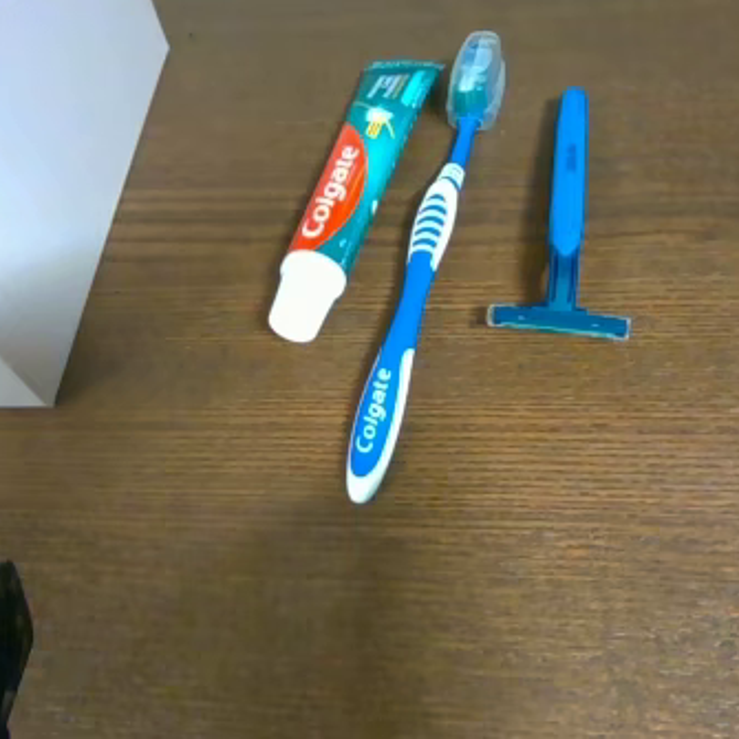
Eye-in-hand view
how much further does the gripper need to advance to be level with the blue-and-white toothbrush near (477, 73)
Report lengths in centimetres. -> 21.7
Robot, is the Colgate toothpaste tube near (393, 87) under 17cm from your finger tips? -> No.
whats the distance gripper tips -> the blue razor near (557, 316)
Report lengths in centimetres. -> 14.8
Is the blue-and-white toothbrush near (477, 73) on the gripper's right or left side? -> right
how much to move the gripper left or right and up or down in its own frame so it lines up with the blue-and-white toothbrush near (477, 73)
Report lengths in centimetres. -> right by 3.9, up by 5.0
